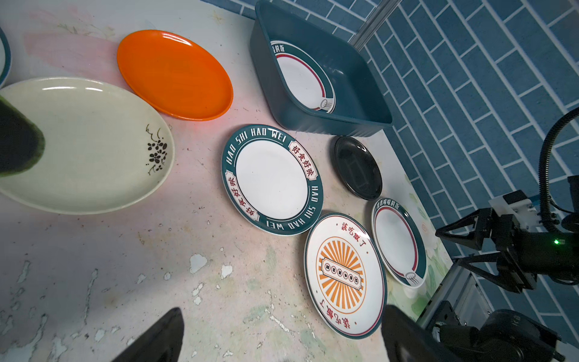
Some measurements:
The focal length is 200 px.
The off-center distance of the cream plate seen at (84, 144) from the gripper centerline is 21cm left.
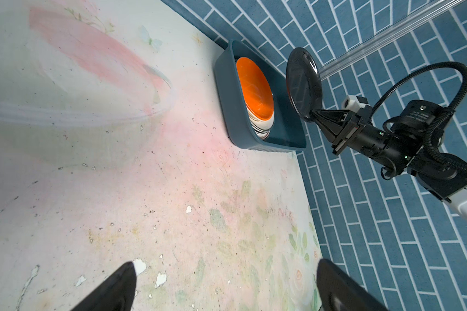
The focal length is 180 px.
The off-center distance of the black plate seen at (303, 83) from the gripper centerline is 18cm right.
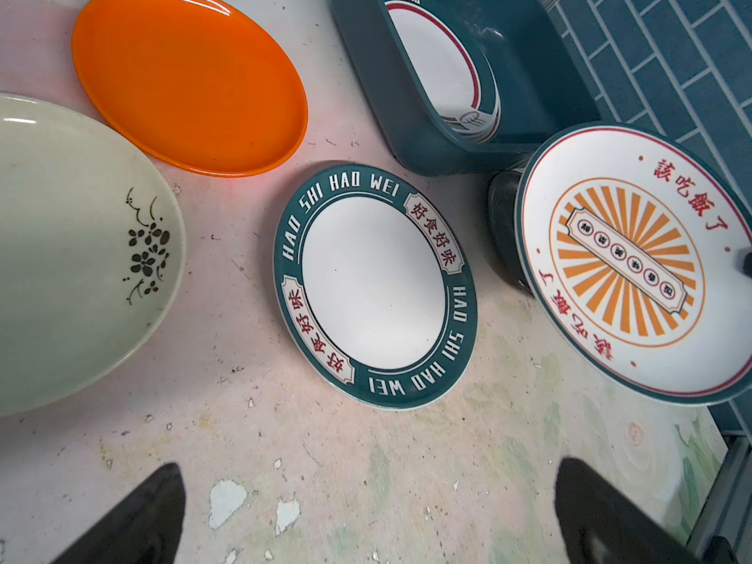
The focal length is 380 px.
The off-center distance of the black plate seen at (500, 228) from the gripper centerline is 14cm right.
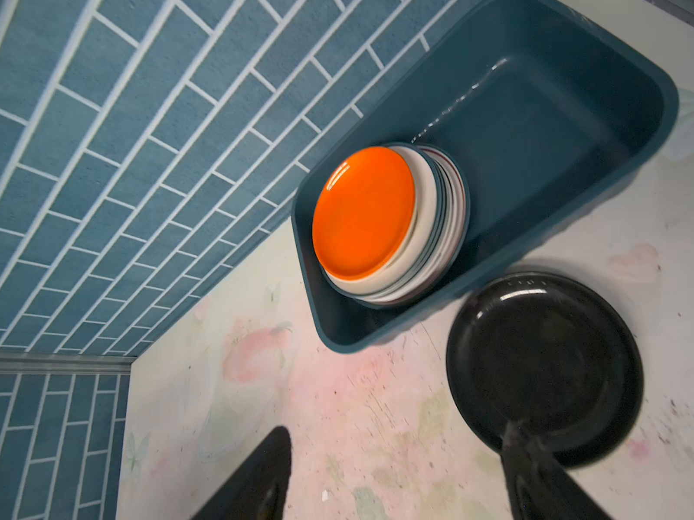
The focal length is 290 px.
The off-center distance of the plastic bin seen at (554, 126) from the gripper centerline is 17cm right.
